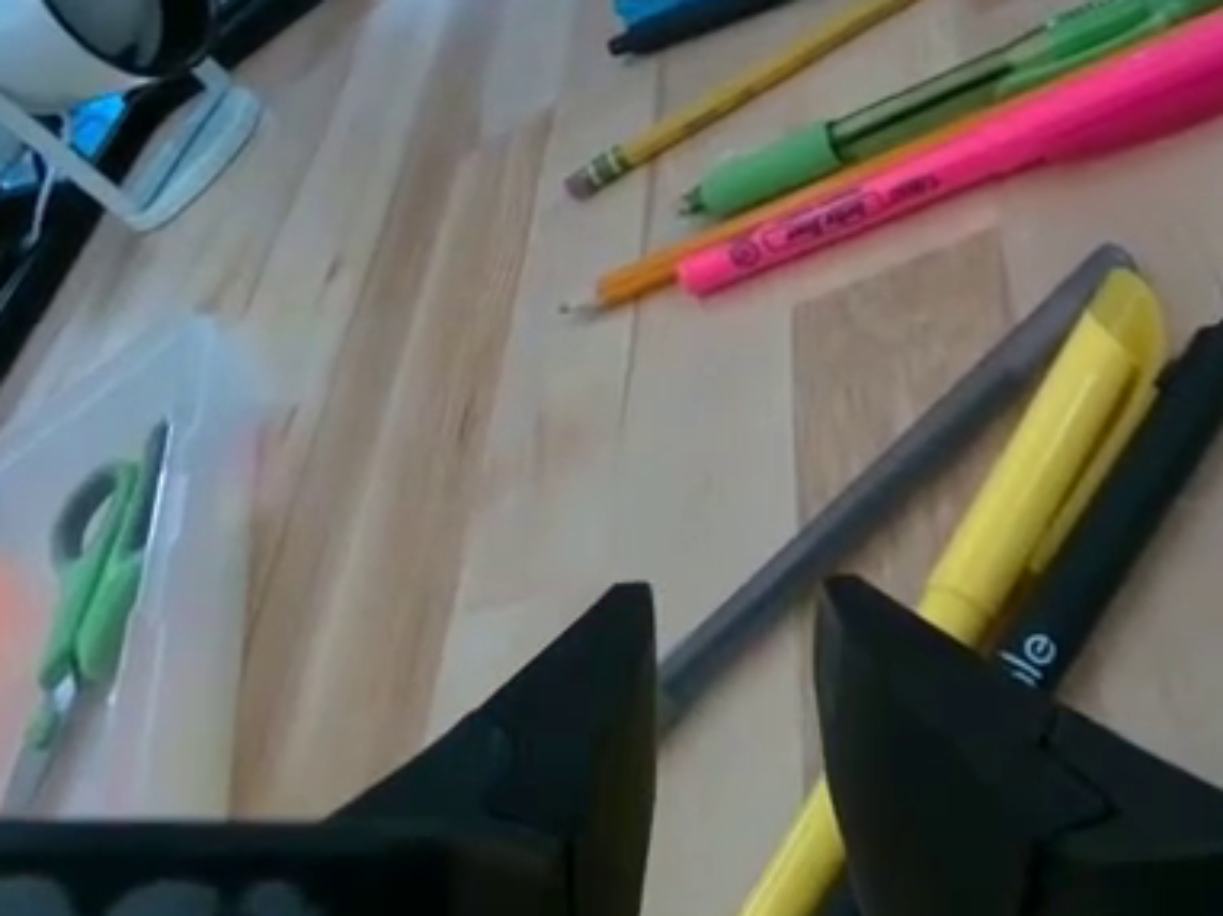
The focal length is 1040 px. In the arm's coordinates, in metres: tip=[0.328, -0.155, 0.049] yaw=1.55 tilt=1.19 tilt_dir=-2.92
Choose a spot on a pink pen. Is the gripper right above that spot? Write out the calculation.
Pink pen: at (1022, 136)
Going straight down, the gripper lands at: (937, 834)
Gap right in the picture ≈ 0.048 m
Gap up in the picture ≈ 0.123 m
Picture right, in the arm's axes = (cos(yaw), sin(yaw)) = (cos(1.55), sin(1.55)) = (0.021, 1.000)
Picture up, in the arm's axes = (-sin(yaw), cos(yaw)) = (-1.000, 0.021)
Move = gap right × picture right + gap up × picture up = 0.048 × (0.021, 1.000) + 0.123 × (-1.000, 0.021) = (-0.122, 0.051) m
Target = tip + move = (0.328, -0.155) + (-0.122, 0.051) = (0.206, -0.104) m
Length of the move = √((-0.122)² + 0.051²) = 0.132 m
Lined up (within 0.02 m)? 0.132 ≥ 0.02, so no
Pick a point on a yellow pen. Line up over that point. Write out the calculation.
Yellow pen: at (1022, 472)
Going straight down, the gripper lands at: (937, 834)
Gap right in the picture ≈ 0.028 m
Gap up in the picture ≈ 0.046 m
Picture right, in the arm's axes = (cos(yaw), sin(yaw)) = (cos(1.55), sin(1.55)) = (0.021, 1.000)
Picture up, in the arm's axes = (-sin(yaw), cos(yaw)) = (-1.000, 0.021)
Move = gap right × picture right + gap up × picture up = 0.028 × (0.021, 1.000) + 0.046 × (-1.000, 0.021) = (-0.045, 0.029) m
Target = tip + move = (0.328, -0.155) + (-0.045, 0.029) = (0.283, -0.126) m
Length of the move = √((-0.045)² + 0.029²) = 0.054 m
Lined up to begin with (within 0.02 m)? 0.054 ≥ 0.02, so no
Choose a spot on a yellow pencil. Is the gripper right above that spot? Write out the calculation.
Yellow pencil: at (834, 24)
Going straight down, the gripper lands at: (937, 834)
Gap right in the picture ≈ 0.020 m (measured parallel to the ground, though from here the point appears left of the landing spot)
Gap up in the picture ≈ 0.210 m
Picture right, in the arm's axes = (cos(yaw), sin(yaw)) = (cos(1.55), sin(1.55)) = (0.021, 1.000)
Picture up, in the arm's axes = (-sin(yaw), cos(yaw)) = (-1.000, 0.021)
Move = gap right × picture right + gap up × picture up = 0.020 × (0.021, 1.000) + 0.210 × (-1.000, 0.021) = (-0.210, 0.024) m
Target = tip + move = (0.328, -0.155) + (-0.210, 0.024) = (0.118, -0.131) m
Length of the move = √((-0.210)² + 0.024²) = 0.211 m
Lined up (within 0.02 m)? 0.211 ≥ 0.02, so no
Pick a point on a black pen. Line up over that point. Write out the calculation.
Black pen: at (1154, 488)
Going straight down, the gripper lands at: (937, 834)
Gap right in the picture ≈ 0.044 m
Gap up in the picture ≈ 0.037 m
Picture right, in the arm's axes = (cos(yaw), sin(yaw)) = (cos(1.55), sin(1.55)) = (0.021, 1.000)
Picture up, in the arm's axes = (-sin(yaw), cos(yaw)) = (-1.000, 0.021)
Move = gap right × picture right + gap up × picture up = 0.044 × (0.021, 1.000) + 0.037 × (-1.000, 0.021) = (-0.036, 0.045) m
Target = tip + move = (0.328, -0.155) + (-0.036, 0.045) = (0.292, -0.110) m
Length of the move = √((-0.036)² + 0.045²) = 0.058 m
Lined up to begin with (within 0.02 m)? 0.058 ≥ 0.02, so no
